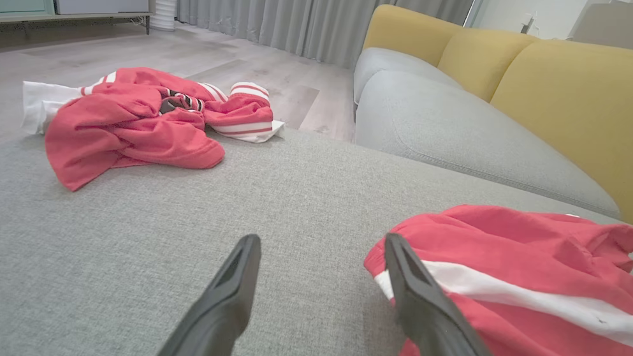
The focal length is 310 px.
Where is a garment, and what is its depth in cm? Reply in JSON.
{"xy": [129, 120], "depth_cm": 25.9}
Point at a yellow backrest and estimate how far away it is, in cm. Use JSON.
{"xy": [625, 106], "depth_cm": 77.7}
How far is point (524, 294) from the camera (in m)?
0.158
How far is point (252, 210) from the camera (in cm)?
24.8
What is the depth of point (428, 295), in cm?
7.8
